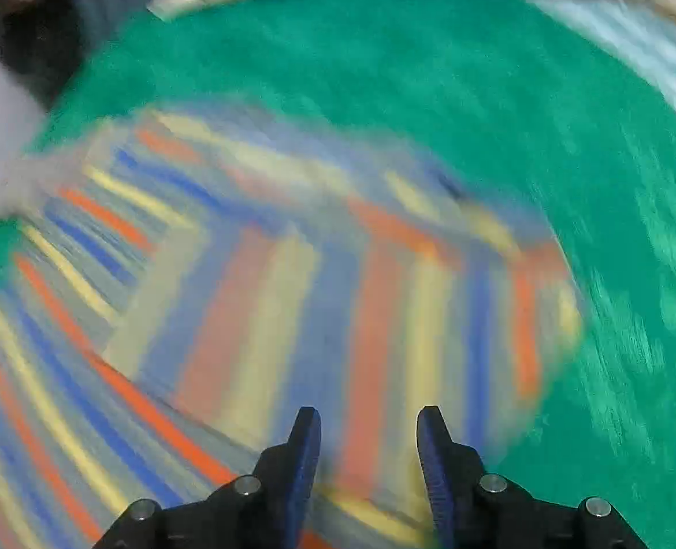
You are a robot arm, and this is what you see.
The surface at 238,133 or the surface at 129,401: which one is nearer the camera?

the surface at 129,401

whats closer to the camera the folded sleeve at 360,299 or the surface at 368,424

the surface at 368,424

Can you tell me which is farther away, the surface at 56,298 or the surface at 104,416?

the surface at 56,298

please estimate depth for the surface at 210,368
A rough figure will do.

16 centimetres

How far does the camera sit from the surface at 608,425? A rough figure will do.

13 centimetres

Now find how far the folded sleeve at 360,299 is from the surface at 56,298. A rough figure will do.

20 centimetres

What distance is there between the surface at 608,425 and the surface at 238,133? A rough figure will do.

32 centimetres

